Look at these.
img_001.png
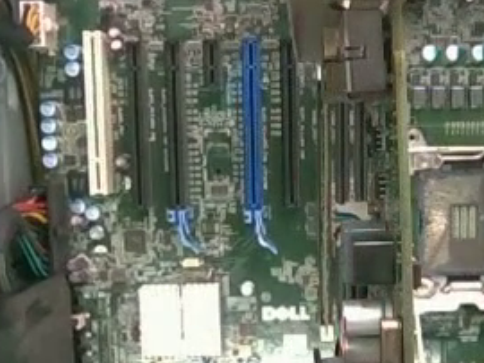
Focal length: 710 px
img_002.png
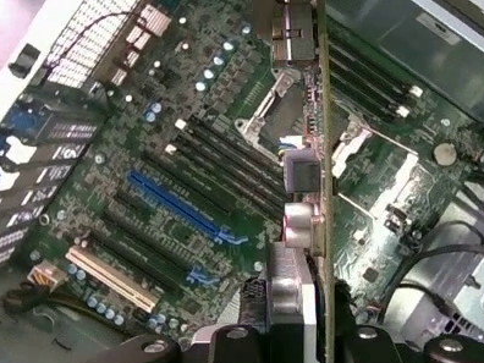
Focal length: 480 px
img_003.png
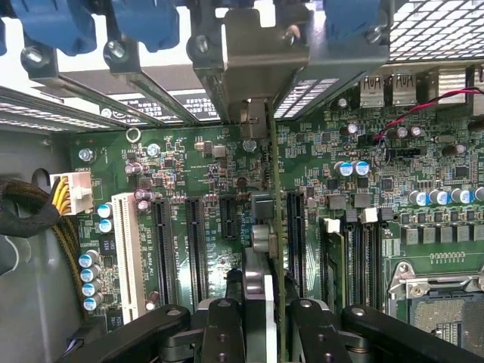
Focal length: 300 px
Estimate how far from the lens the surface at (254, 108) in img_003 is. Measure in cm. 11.8
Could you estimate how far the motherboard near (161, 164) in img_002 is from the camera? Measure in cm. 41.3
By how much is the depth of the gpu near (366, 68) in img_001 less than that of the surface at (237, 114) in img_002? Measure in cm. 29.0
